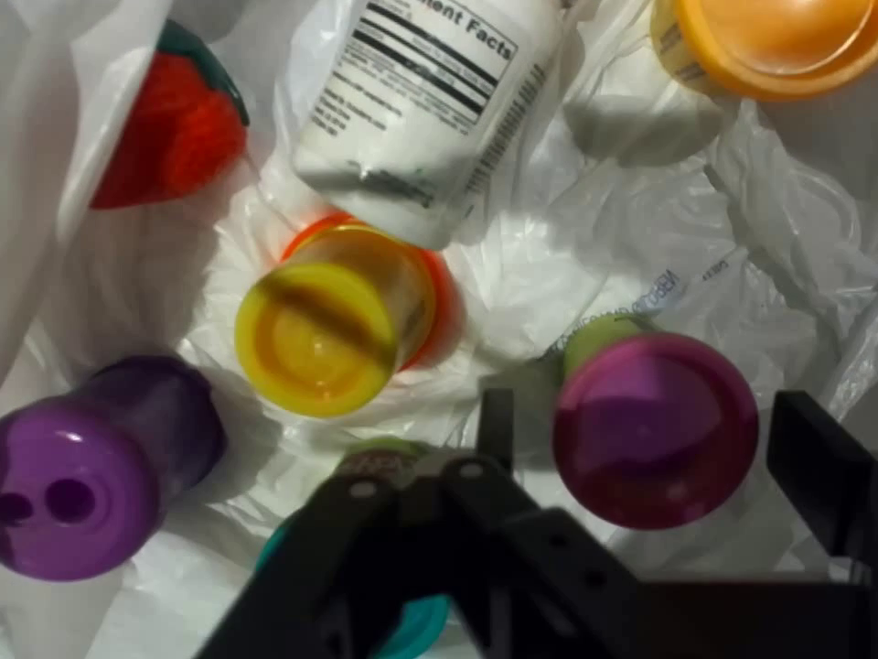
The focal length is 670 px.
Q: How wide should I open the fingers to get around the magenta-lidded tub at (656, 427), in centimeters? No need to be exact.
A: 5
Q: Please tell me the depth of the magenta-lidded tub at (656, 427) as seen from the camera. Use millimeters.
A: 168
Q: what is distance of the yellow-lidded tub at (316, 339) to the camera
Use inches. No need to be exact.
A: 6
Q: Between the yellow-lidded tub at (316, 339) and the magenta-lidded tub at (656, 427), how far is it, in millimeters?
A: 85
